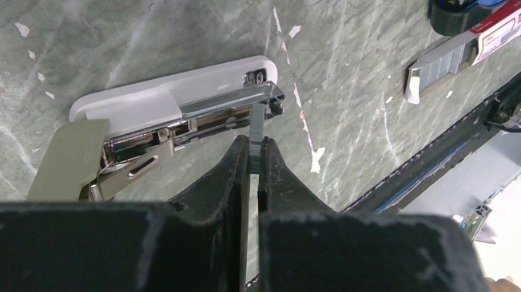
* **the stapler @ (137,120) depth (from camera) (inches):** 6
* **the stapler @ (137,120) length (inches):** 5
